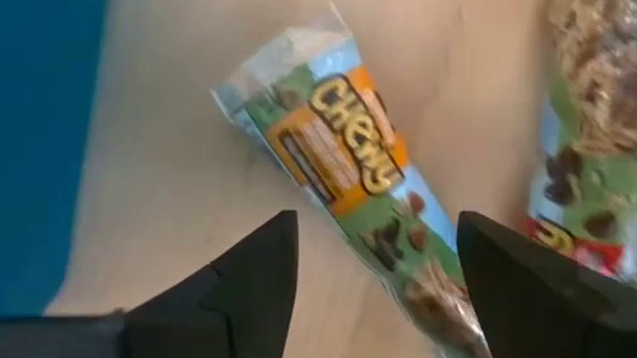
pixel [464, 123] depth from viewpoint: 0.124 m
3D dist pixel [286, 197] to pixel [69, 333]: 0.098 m
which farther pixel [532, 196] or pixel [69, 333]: pixel [532, 196]
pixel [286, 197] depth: 0.132 m
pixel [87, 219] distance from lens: 0.135 m
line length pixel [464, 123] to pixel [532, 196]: 0.031 m
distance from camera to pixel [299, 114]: 0.108 m
